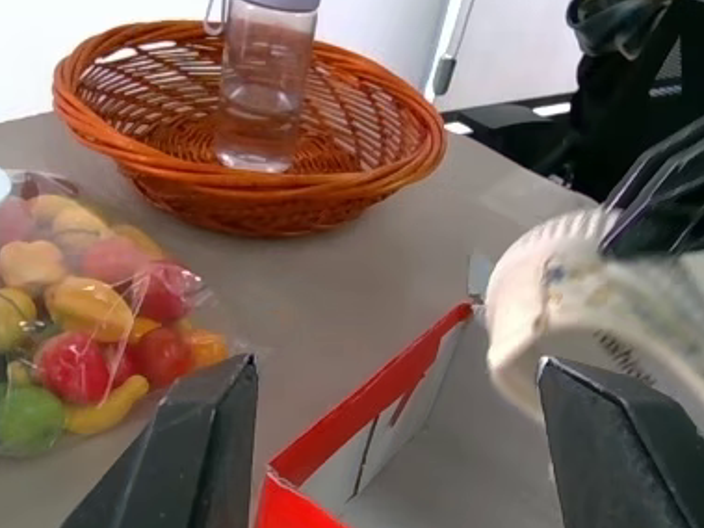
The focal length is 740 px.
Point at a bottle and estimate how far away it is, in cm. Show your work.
Position in the image: (260, 28)
Opposite edges: (224, 51), (311, 54)
Span in the image = √((311 − 224)² + (54 − 51)²) = 87 px
Actual span ≈ 5.9 cm
Distance from the camera = focal length × actual span ÷ span in the image = 740 × 5.9 ÷ 87 = 50.2 cm
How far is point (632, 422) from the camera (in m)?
0.076
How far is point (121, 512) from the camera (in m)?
0.065
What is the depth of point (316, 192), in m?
0.422
